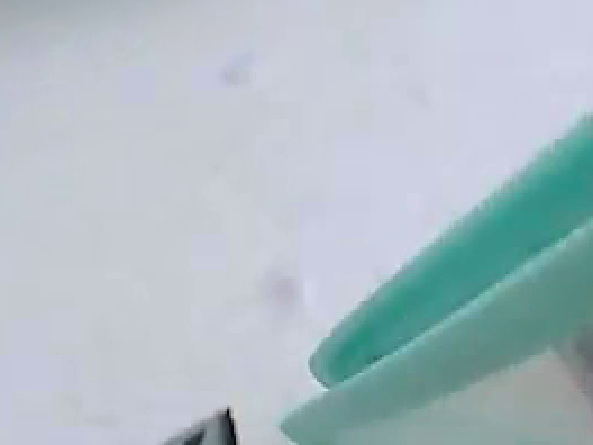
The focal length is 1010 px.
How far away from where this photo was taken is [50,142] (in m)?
0.389

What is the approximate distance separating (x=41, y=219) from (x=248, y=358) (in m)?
0.103

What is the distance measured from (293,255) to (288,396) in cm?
5.6

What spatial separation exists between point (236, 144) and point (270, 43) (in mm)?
60

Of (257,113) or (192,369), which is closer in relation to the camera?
(192,369)

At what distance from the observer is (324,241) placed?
1.094 ft

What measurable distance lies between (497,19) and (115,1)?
0.548 feet

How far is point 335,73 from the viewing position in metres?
0.394

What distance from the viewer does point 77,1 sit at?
455 millimetres

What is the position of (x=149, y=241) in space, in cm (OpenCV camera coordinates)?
(-5.0, 0.7, 34.5)

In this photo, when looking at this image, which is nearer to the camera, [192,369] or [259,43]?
[192,369]

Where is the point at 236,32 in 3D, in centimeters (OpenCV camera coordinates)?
(-2.5, -7.9, 42.3)

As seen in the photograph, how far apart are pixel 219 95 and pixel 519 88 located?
0.114 metres

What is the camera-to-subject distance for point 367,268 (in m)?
0.322

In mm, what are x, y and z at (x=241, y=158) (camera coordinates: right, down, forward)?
(-20, -23, 368)

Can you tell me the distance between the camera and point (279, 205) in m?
0.348

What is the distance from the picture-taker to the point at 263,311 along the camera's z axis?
0.316 meters

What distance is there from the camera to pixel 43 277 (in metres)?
0.340

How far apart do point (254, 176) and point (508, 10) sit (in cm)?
12.9

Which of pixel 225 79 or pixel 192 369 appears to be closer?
pixel 192 369

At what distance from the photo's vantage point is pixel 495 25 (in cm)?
40.0
